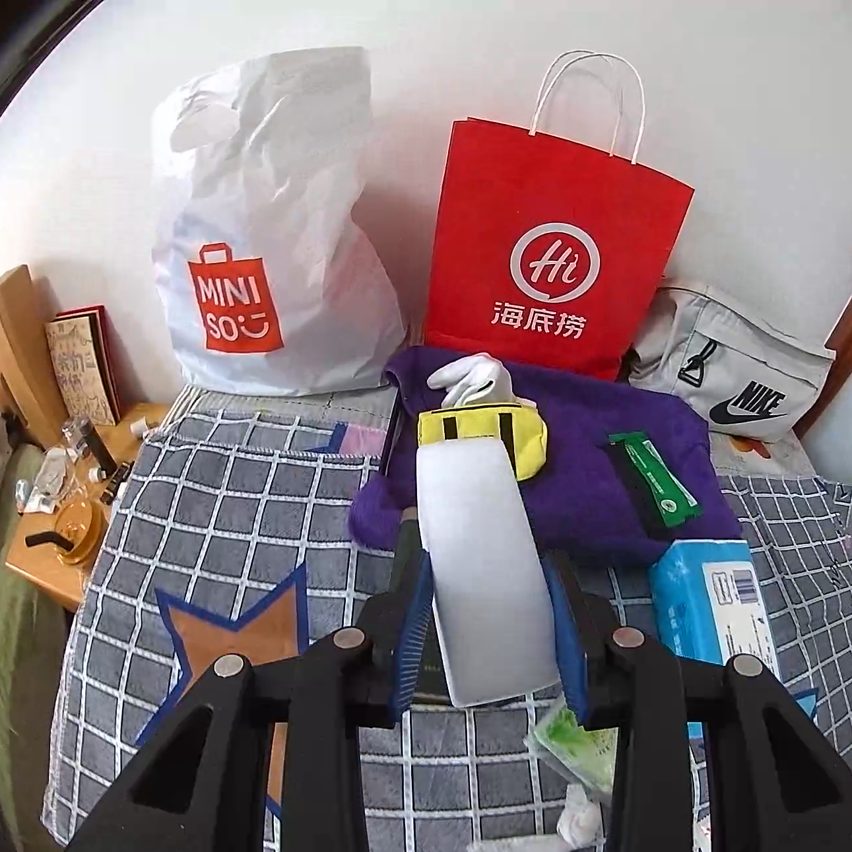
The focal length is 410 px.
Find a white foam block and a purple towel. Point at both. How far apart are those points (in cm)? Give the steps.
White foam block: at (494, 621), depth ≈ 9.8 cm
Purple towel: at (579, 505), depth ≈ 36.1 cm
Gap across the image ≈ 8.2 cm
Depth gap = 36.1 - 9.8 = 26.3 cm
Distance = sqrt(gap across the image^2 + depth gap^2) = sqrt(8.2^2 + 26.3^2) = 27.5 cm
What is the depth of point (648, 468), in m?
0.403
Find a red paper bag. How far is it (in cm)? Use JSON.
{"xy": [553, 233], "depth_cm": 32.0}
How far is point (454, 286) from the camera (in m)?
0.366
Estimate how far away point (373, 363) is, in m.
0.380
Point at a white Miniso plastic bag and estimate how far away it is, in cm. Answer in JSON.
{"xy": [278, 296], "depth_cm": 26.2}
